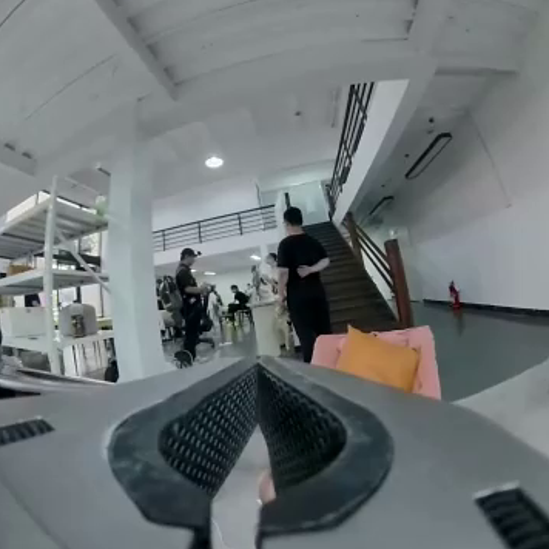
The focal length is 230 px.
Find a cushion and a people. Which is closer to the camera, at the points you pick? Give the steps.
Cushion: pixel (370, 358), depth ≈ 93.2 cm
People: pixel (303, 258), depth ≈ 222.5 cm
Compare the depths: 93.2 < 222.5
Closer: cushion
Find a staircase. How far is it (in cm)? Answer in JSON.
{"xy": [357, 304], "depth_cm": 354.6}
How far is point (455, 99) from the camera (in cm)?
195.5
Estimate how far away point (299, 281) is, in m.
2.198
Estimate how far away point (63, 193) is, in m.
5.801
